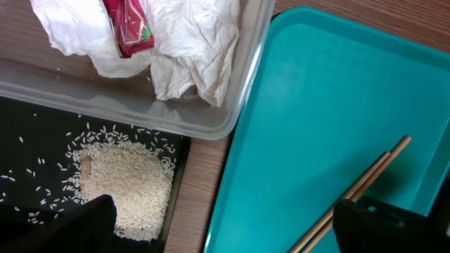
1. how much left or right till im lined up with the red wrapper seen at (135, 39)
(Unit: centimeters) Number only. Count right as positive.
-9
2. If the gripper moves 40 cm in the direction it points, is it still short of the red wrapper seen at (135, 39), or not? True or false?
false
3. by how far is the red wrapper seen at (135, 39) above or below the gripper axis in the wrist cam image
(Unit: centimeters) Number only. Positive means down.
-5
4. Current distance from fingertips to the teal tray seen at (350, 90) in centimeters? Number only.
26
